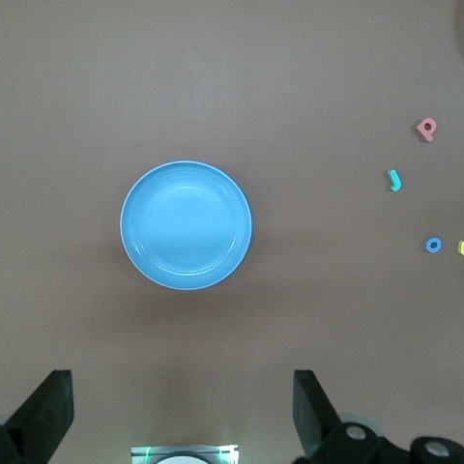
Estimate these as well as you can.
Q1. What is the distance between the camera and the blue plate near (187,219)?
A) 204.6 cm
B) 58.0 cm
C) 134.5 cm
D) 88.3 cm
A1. B

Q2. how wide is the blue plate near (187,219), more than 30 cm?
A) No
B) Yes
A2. A

